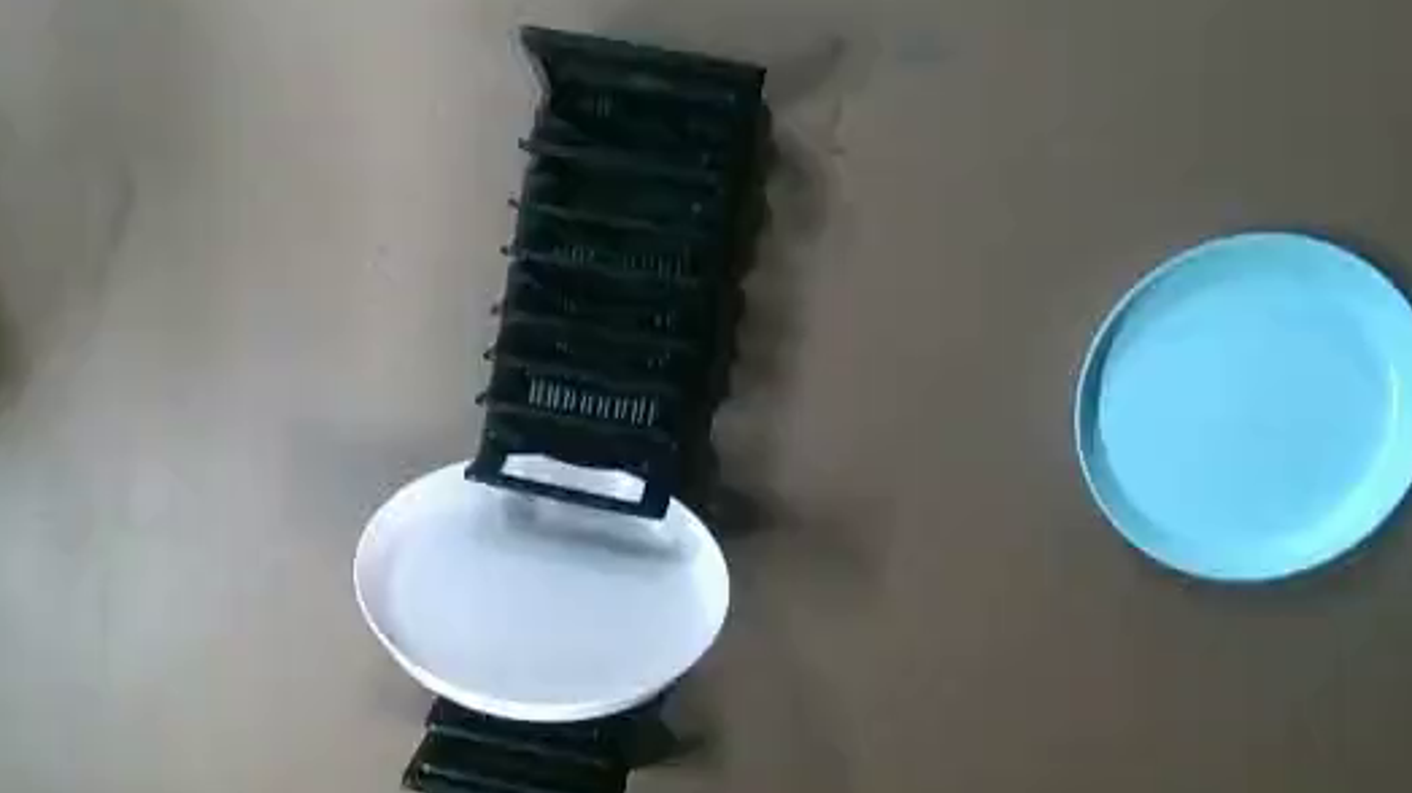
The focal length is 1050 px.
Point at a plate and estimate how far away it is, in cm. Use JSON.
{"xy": [1262, 405], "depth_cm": 56.7}
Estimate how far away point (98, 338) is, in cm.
62.4
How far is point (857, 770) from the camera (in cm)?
62.3
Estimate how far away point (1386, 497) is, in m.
0.559
